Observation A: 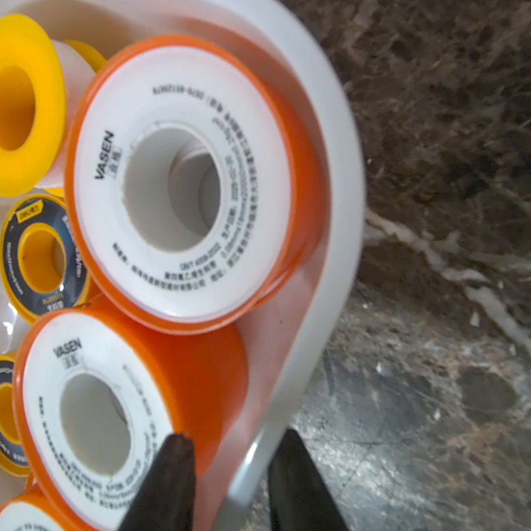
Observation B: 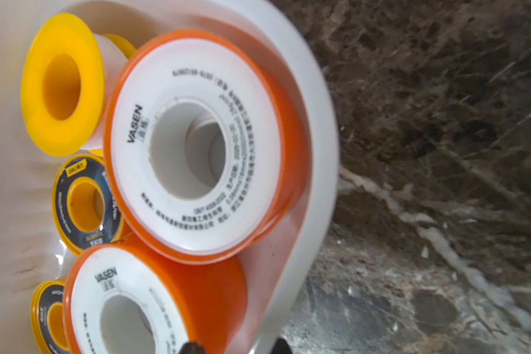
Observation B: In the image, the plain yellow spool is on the left.
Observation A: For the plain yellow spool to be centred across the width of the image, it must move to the right.
